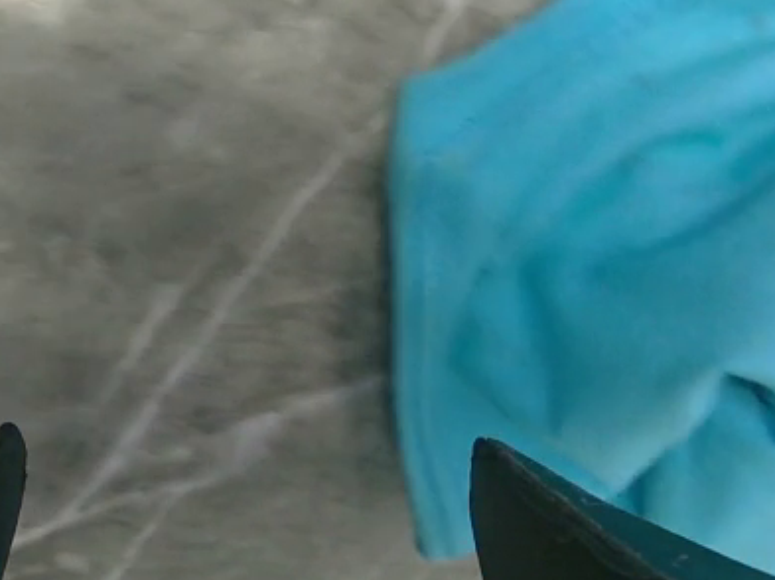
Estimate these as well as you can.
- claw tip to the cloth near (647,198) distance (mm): 121
